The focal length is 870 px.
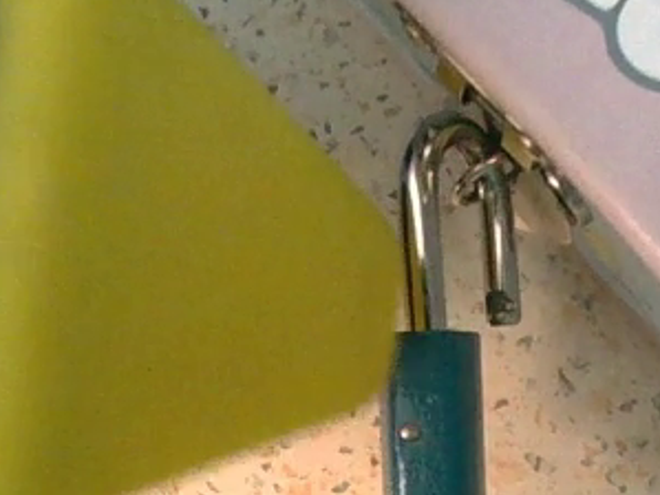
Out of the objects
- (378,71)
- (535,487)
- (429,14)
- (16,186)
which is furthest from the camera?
(378,71)

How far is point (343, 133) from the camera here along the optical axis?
0.16 metres

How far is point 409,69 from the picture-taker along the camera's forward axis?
0.16m

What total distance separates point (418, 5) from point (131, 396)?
44mm

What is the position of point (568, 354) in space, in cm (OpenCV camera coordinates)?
(3.8, 1.7, 13.4)

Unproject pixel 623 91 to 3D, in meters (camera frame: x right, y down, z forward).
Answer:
(0.023, -0.012, 0.066)

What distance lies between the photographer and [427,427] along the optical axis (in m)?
0.09

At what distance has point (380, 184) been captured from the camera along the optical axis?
15.4 centimetres

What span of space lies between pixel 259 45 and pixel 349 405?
0.376ft

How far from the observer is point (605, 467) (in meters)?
0.13

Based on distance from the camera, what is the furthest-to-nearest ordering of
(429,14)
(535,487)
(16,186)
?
(535,487)
(429,14)
(16,186)

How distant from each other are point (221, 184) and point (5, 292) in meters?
0.02

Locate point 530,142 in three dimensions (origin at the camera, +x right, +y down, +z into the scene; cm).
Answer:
(1.7, -0.9, 7.3)

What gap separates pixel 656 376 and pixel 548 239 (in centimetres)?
2.8

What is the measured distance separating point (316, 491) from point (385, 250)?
82 millimetres

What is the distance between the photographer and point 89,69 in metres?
0.05

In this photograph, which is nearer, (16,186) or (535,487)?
(16,186)

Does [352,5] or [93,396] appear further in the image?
[352,5]

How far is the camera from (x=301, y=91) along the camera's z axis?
165 millimetres

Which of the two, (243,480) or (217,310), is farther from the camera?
(243,480)

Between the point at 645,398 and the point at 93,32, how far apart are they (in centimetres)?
10.7

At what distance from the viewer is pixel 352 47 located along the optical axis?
163 mm

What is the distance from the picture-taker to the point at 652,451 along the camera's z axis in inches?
4.94
